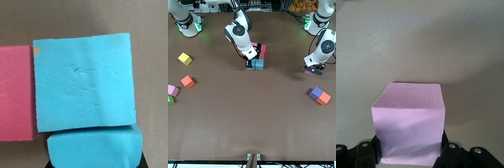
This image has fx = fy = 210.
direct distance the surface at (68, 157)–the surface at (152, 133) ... 9.0 cm.
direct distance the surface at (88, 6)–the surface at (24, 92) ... 10.7 cm.
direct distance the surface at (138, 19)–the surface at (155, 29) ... 1.9 cm.
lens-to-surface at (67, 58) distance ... 13.3 cm.
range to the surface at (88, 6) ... 19.4 cm.
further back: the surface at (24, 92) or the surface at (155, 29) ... The surface at (155, 29).
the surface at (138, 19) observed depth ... 18.9 cm.
